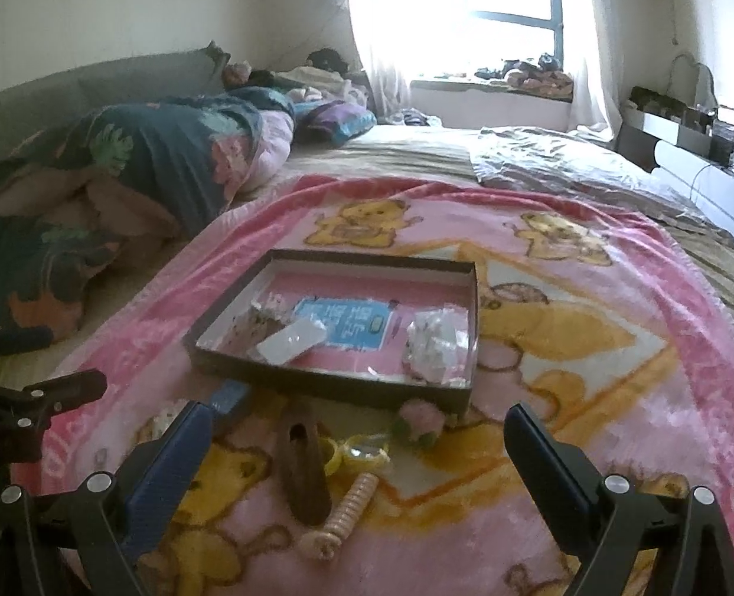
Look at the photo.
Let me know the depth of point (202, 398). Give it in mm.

~334 mm

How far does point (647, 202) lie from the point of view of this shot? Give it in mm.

~739 mm

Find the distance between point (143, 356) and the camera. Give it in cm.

~39.2 cm

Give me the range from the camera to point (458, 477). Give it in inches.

~10.1 in

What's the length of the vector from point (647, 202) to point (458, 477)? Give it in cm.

~93.2 cm

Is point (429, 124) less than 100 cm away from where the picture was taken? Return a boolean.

false

